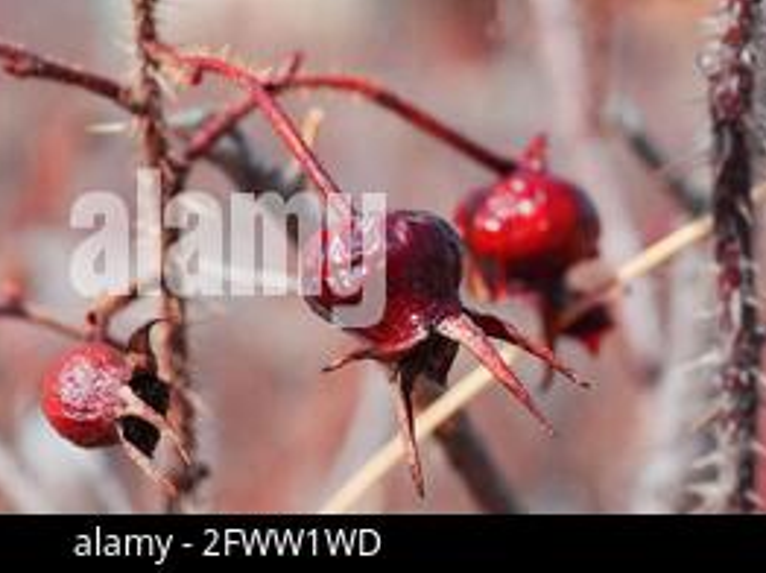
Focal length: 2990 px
Tell me if the shriveled rose hip near (112, 404) would slide into a 2 cm opening without touching the sides. Yes or no? -> Yes.
In the real world, how long is the rose hip fruit near (410, 305)? -> 2.4 cm.
Would you mind estimating how wide the rose hip fruit near (410, 305) is? -> 1.5 cm.
Using depth, how far is the rose hip fruit near (410, 305) from the shriveled rose hip near (112, 404)? -> 2.6 cm.
If I'm looking through this camera, how far away is the shriveled rose hip near (112, 404)? -> 24.9 cm.
